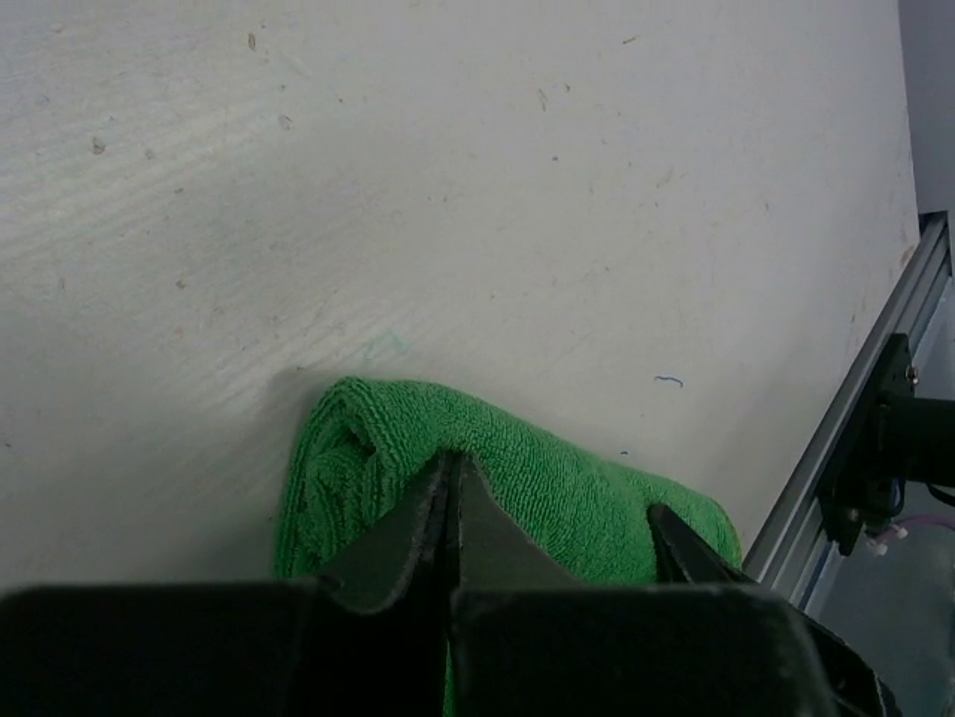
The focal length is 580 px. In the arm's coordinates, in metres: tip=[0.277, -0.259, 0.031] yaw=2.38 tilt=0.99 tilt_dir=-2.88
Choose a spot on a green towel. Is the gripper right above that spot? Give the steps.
Green towel: pixel (373, 433)
Spot straight below the gripper: (399, 444)
Offset right in the image: about -0.026 m
Offset up in the image: about 0.010 m
Image right, in the arm's axes = (cos(yaw), sin(yaw)) = (cos(2.38), sin(2.38)) = (-0.724, 0.690)
Image up, in the arm's axes = (-sin(yaw), cos(yaw)) = (-0.690, -0.724)
Move = offset right * image right + offset up * image up = -0.026 * (-0.724, 0.690) + 0.010 * (-0.690, -0.724) = (0.012, -0.025) m
Goal = tip + move = (0.277, -0.259) + (0.012, -0.025) = (0.289, -0.284) m
Length of the move = sqrt(0.012^2 + (-0.025)^2) = 0.028 m
Lined up (within 0.02 m)? 0.028 >= 0.02, so no
